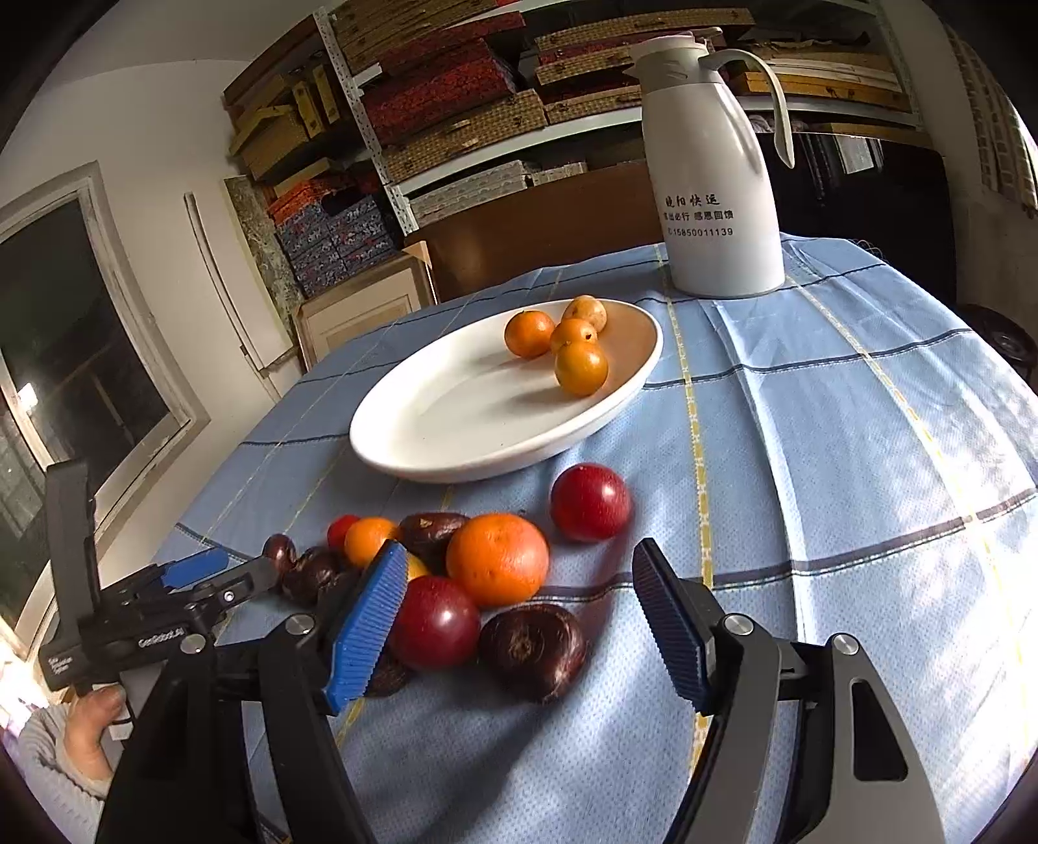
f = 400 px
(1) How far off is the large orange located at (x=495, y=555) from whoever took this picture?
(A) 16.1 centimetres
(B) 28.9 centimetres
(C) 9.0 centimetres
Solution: (A)
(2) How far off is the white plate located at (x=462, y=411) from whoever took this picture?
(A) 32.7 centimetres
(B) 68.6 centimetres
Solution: (A)
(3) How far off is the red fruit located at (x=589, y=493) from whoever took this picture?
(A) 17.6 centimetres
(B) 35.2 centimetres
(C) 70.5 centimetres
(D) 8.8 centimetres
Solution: (A)
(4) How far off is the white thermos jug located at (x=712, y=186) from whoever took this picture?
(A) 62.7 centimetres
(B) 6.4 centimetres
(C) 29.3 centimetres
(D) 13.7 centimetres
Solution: (C)
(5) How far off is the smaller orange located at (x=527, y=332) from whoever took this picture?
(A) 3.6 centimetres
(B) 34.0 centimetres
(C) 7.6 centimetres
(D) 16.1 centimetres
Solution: (B)
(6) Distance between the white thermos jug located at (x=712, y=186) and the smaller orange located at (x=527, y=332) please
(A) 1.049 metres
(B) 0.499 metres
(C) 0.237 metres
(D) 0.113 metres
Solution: (C)
